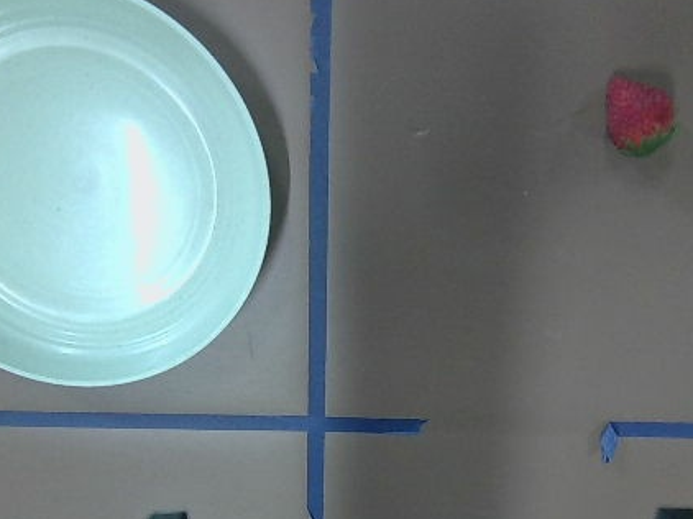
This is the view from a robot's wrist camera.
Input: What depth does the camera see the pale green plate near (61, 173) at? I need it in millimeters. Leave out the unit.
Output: 385
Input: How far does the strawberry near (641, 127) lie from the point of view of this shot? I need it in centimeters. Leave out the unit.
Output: 35.8
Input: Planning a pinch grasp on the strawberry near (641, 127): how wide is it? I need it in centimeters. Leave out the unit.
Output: 3.0
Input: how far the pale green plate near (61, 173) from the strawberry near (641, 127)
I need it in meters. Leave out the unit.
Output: 0.283
